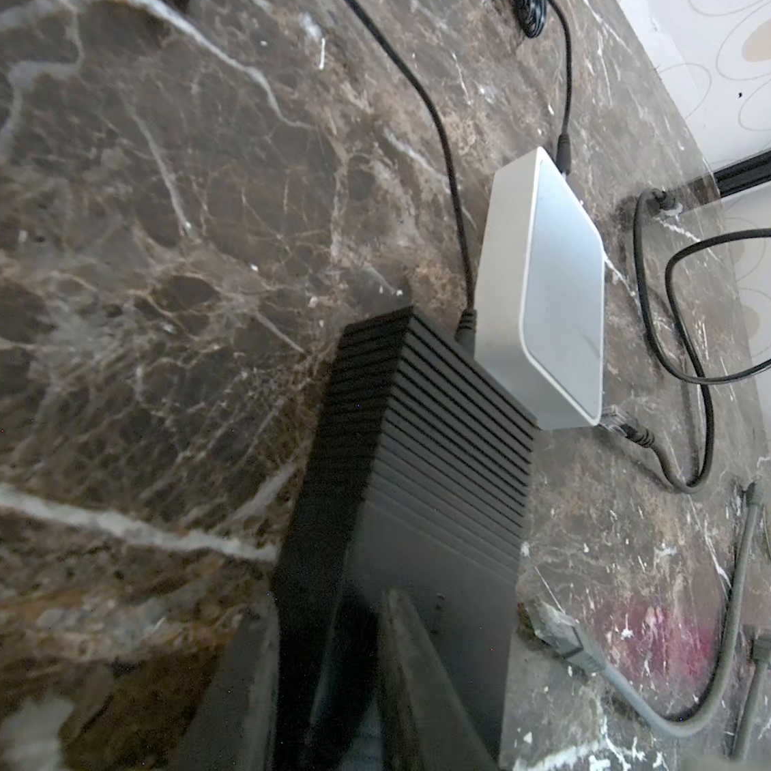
Prompt: Suppose the gripper grabbed at its current spot and missed the black lead located at (428, 108); from the camera's view, was the miss to the right or left of the black lead located at (428, 108)?
[A] left
[B] right
Response: [A]

Prompt: From the camera's view, which way would the black lead located at (428, 108) have to be slid to move it away from the gripper, right or left?
[A] left
[B] right
Response: [B]

Prompt: Suppose two copies of the white box located at (555, 292) slid sideways at the same speed in opposite directions. Which way, left or right, is the one that exits the photo last going?
[A] right
[B] left
Response: [B]

